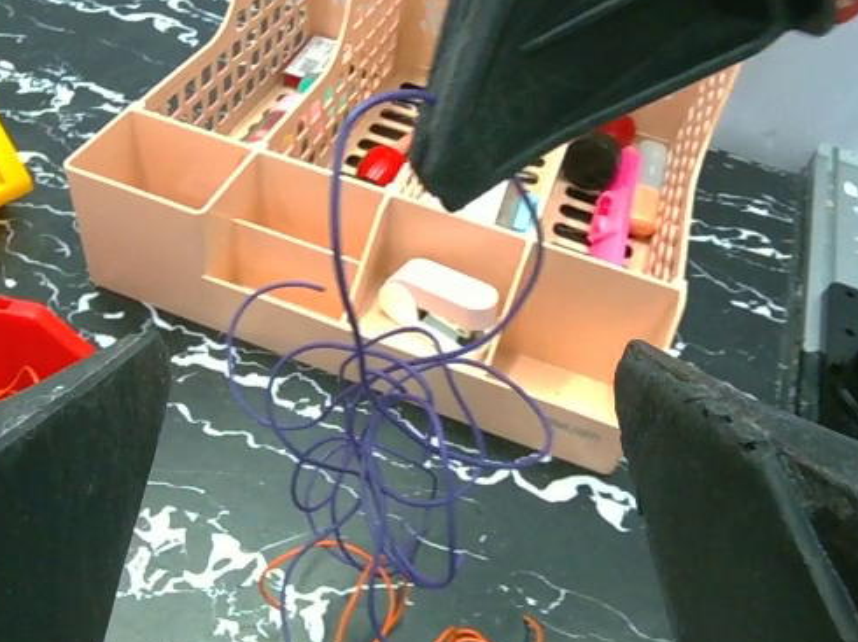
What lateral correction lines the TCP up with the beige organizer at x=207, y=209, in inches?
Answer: To be in line with the beige organizer at x=207, y=209, the fingertips should slide 3.7 in left.
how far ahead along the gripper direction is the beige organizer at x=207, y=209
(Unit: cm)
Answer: To be level with the beige organizer at x=207, y=209, the gripper must still advance 18.9 cm.
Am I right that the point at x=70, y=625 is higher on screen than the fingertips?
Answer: No.
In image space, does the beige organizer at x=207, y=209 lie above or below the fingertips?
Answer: The beige organizer at x=207, y=209 appears above the fingertips in the picture.
